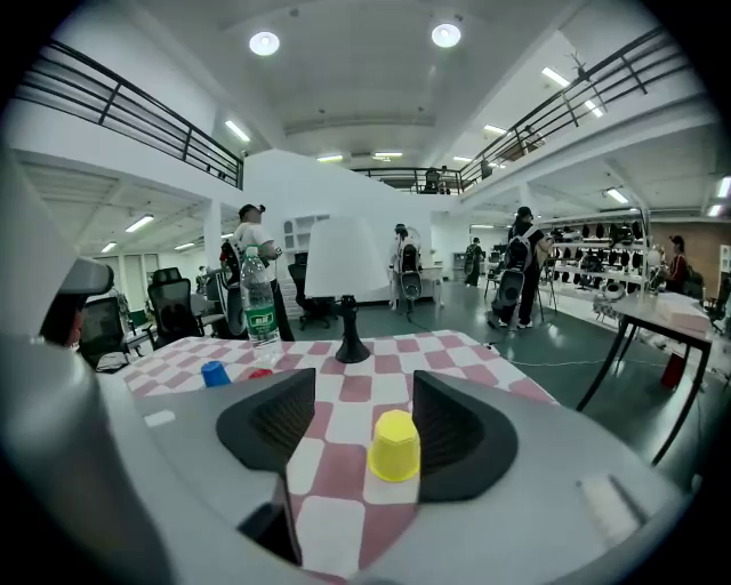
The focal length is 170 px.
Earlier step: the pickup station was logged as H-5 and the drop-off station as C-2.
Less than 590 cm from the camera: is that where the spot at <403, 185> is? Yes
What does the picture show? A gripper's jaws are around a yellow cup on a pink and white checkered table with a lamp, a bottle and a blue cup, in a large room with people in the background.
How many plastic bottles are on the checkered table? Just one
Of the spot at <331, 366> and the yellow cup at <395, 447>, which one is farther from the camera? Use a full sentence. Of the two, the yellow cup at <395, 447> and the spot at <331, 366>, the farther is the spot at <331, 366>.
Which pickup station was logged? The pickup station was logged as H-5.
